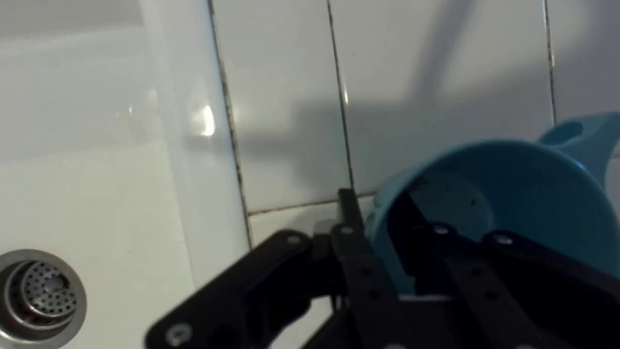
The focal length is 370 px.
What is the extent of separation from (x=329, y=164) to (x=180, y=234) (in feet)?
0.824

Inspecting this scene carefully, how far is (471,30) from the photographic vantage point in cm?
19.0

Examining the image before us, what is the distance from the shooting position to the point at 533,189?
151 millimetres

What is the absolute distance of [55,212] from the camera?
1.224 feet

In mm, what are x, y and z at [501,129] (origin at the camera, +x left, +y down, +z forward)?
(-101, -23, 196)

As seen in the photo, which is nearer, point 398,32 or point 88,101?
point 398,32

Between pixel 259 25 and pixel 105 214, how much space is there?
0.292 m

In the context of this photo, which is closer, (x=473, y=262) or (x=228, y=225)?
(x=473, y=262)

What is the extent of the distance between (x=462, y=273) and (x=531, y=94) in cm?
14.2

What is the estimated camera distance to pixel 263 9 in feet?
0.591

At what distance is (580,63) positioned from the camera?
196 millimetres

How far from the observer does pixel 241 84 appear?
0.183m

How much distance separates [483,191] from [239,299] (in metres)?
0.140

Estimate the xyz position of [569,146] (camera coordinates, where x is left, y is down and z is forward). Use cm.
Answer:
(-10.1, -1.1, 14.6)

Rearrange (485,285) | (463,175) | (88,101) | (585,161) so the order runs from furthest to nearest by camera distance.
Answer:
(88,101) > (463,175) > (585,161) > (485,285)

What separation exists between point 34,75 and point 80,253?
0.591ft

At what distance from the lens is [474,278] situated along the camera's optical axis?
3.74 inches

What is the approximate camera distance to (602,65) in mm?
197

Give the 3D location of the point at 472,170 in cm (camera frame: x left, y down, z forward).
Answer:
(-7.5, -0.2, 17.2)

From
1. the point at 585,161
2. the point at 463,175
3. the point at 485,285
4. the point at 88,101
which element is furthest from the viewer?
the point at 88,101

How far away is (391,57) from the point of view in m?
0.188

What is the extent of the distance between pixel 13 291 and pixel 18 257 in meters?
0.039

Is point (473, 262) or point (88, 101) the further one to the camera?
point (88, 101)
